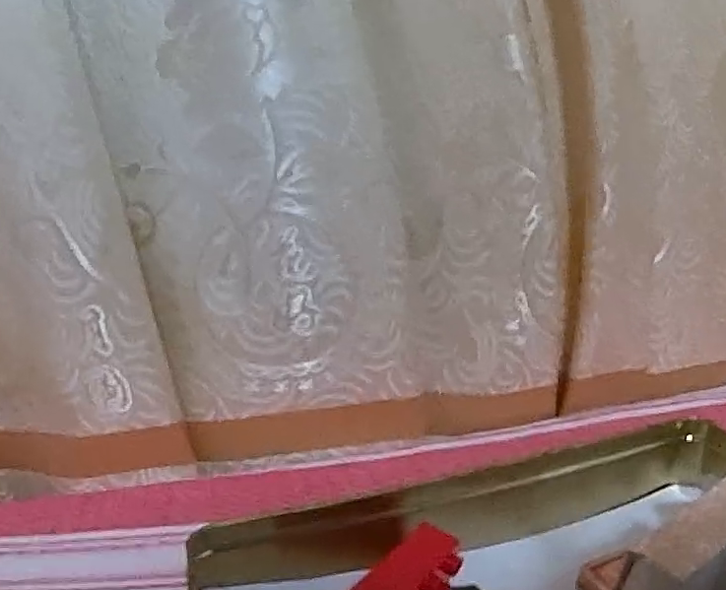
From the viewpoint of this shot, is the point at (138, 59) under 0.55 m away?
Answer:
Yes
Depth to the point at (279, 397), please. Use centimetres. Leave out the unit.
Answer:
37.2
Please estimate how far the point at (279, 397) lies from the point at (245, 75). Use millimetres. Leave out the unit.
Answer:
196
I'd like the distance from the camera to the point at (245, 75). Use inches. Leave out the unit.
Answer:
12.7
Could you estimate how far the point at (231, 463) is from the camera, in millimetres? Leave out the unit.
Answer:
373
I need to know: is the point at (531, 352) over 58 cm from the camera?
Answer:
No
